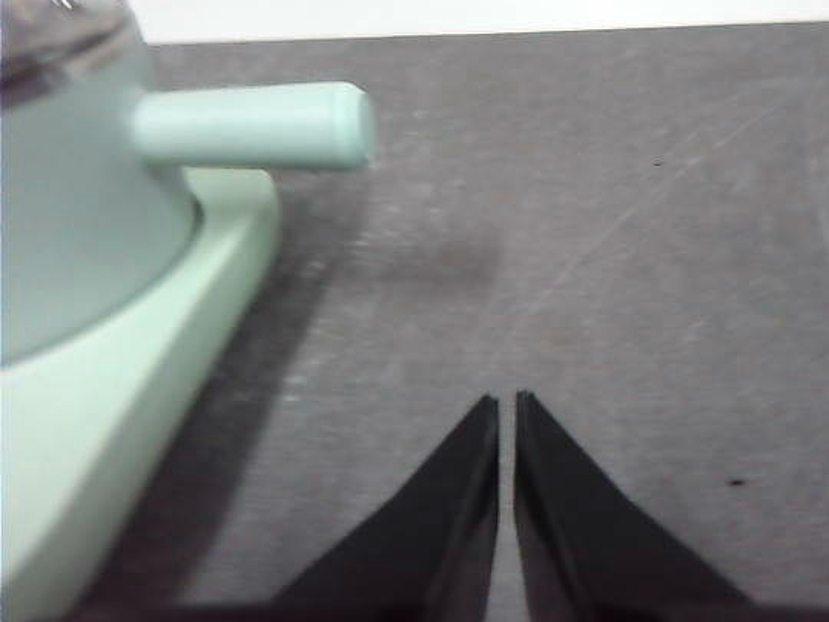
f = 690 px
sideways and vertical correction to aim the gripper at the steamer seen at (69, 178) in m? The sideways and vertical offset from the gripper's axis to the steamer seen at (69, 178) is 0.142 m left and 0.012 m up.
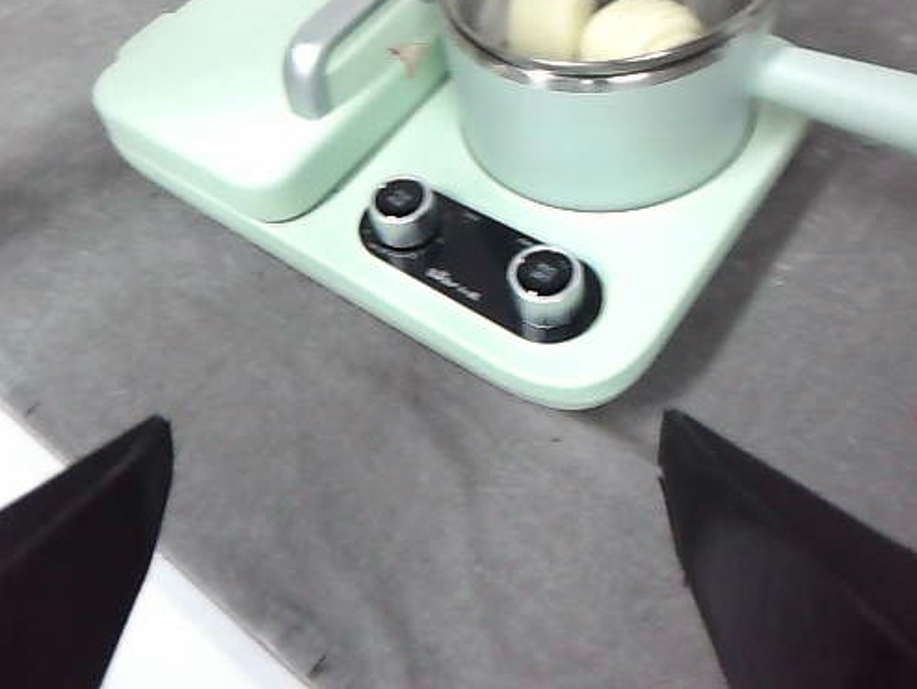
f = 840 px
sideways and vertical correction to aim the gripper at the smooth bun seen at (551, 4) in m? The sideways and vertical offset from the gripper's axis to the smooth bun seen at (551, 4) is 0.067 m right and 0.030 m up.
